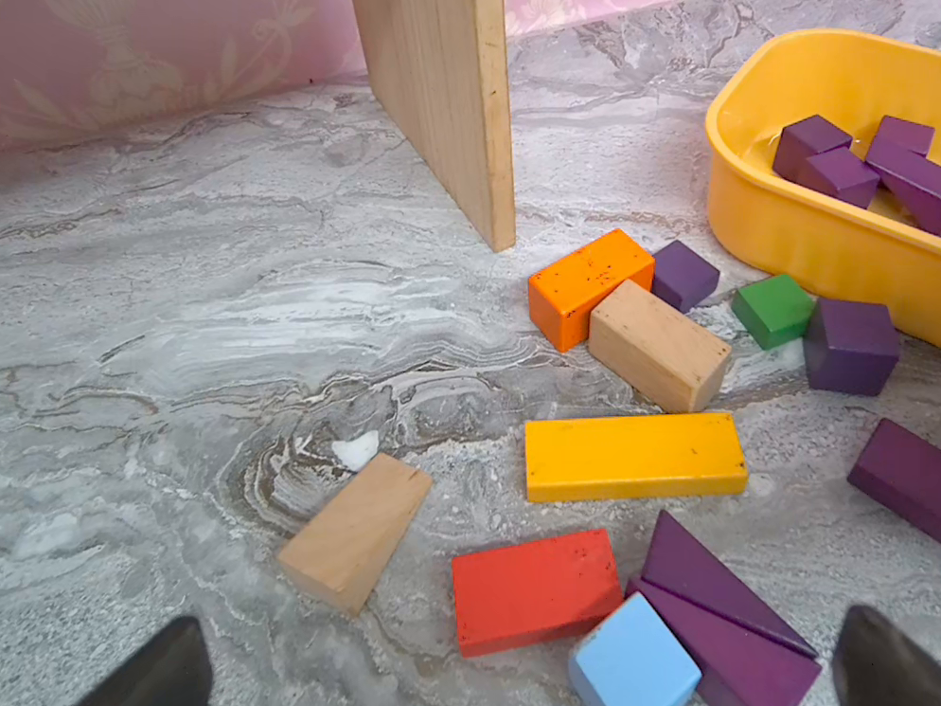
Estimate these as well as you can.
1. Which way, left or right in the camera's view, would the red block at (534, 593) move if kicked on the side turned toward the green block at (773, 305)?
left
2. Loading items starting from the right side of the image, is the red block at (534, 593) loaded before or after the green block at (773, 305)?
after
3. Treated as a south-up map, would the light blue block at (635, 677) lie to the south of the tan block at (648, 341)?
no
4. Scanning the photo from top to bottom, which of the green block at (773, 305) or the red block at (534, 593) would you reach last?
the red block
5. To blur out the light blue block at (635, 677) for privacy, which half of the image can stay sharp, right or left?
left
6. If this photo were rotated 90 degrees counterclockwise, would the tan block at (648, 341) end up nearer the top or bottom?
top
